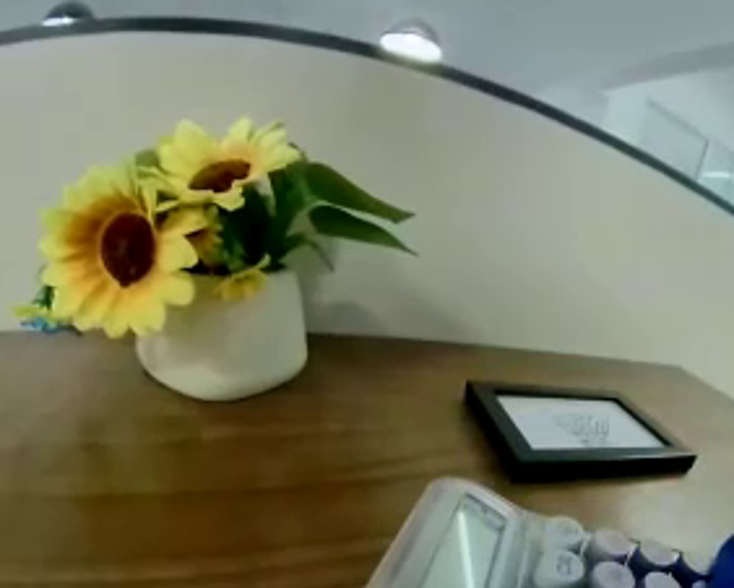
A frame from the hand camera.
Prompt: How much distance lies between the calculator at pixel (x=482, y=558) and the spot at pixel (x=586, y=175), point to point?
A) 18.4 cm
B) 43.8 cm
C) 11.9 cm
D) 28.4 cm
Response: B

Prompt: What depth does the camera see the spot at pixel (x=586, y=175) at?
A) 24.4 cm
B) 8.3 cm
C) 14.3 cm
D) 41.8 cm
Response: D

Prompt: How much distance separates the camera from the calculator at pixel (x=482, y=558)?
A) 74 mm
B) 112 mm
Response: B

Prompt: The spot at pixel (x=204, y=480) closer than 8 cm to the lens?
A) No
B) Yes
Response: A

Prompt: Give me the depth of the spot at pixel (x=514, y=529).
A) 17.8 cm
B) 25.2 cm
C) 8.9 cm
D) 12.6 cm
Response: D

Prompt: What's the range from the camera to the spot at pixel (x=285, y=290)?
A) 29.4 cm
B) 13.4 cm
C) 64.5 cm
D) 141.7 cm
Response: A

